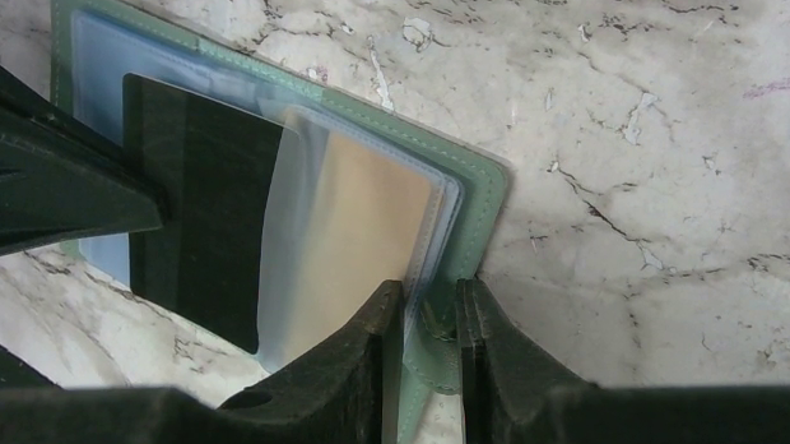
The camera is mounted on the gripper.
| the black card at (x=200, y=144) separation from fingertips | 3in |
